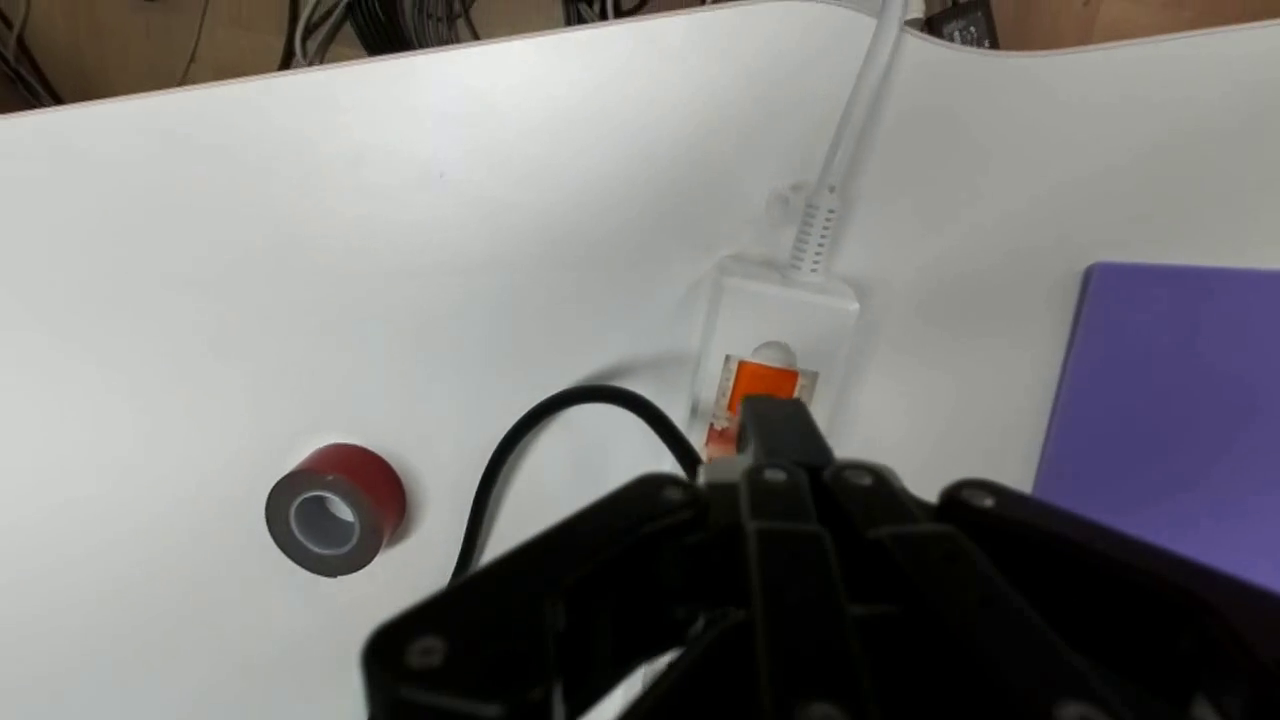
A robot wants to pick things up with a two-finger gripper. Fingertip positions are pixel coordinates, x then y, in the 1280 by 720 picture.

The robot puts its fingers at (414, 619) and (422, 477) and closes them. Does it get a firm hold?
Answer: No

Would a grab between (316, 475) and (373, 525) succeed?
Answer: No

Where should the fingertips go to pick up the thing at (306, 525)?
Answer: [[279, 445], [408, 553]]

